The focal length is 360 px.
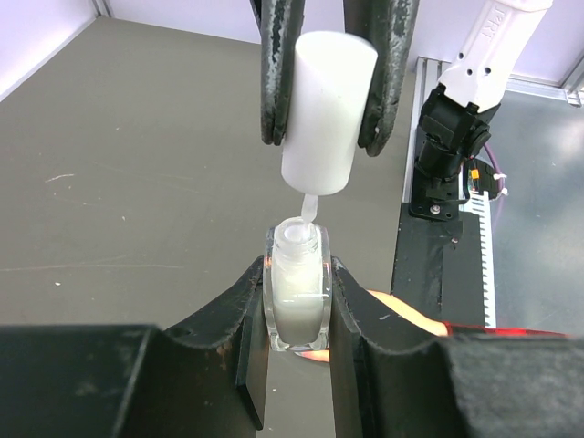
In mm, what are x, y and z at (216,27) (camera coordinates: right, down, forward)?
(-173, -415, 766)

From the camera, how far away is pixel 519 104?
26.31 inches

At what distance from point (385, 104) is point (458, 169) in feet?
1.650

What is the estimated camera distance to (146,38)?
75.0 cm

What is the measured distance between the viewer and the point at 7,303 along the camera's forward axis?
0.419m

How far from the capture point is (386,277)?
45.8 centimetres

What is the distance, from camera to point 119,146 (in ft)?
1.867

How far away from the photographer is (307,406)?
1.218 ft

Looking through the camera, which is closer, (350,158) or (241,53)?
(350,158)

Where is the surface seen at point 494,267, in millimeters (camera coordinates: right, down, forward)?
(262, 64, 469)

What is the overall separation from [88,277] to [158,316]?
0.107 meters

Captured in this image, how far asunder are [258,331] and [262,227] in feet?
1.304

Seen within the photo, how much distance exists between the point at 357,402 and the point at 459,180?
0.540 metres

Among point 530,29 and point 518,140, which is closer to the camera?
point 530,29

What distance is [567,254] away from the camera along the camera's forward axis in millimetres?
486

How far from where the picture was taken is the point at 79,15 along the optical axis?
779 millimetres

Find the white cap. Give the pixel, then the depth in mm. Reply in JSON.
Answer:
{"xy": [327, 109], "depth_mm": 66}

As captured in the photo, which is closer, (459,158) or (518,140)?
(459,158)
